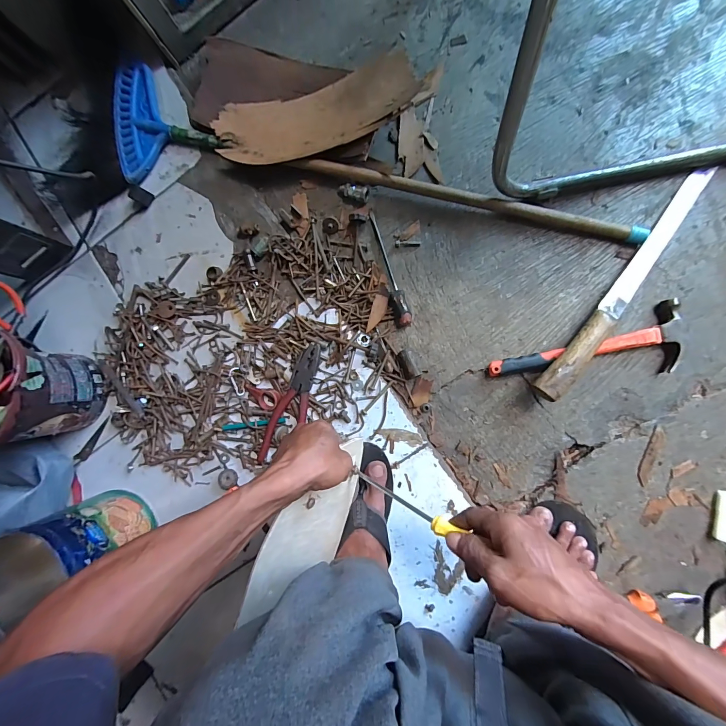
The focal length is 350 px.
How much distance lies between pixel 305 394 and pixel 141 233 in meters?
0.406

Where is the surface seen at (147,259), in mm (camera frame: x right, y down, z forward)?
(-369, -176, 596)

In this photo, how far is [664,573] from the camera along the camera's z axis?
1.610 feet

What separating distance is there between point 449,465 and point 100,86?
85.5 centimetres

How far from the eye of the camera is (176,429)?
572mm

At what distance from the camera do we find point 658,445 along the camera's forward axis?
0.495 metres

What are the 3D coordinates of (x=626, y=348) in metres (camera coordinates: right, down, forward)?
(0.372, -0.020, 0.492)

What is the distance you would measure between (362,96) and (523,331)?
1.433 feet

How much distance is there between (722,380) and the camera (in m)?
0.483

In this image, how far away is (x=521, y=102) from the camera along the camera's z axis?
0.374 m

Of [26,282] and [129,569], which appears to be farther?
[26,282]

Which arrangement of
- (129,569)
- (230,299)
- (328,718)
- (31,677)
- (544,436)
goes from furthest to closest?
(230,299) → (544,436) → (129,569) → (31,677) → (328,718)

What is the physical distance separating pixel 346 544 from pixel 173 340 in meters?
0.422

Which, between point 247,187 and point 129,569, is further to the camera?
point 247,187

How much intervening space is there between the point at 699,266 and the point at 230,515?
0.668 metres

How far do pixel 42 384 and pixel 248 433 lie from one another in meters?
0.286

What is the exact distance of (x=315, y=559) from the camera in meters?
0.441

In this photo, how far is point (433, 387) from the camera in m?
0.544

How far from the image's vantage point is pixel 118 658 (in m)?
0.237

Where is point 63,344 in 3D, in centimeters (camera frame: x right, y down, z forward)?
(-52.0, -3.2, 60.6)

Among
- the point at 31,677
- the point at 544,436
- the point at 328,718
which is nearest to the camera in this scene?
the point at 328,718

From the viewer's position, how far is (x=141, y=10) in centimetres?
53.8

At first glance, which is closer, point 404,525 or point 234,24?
point 404,525
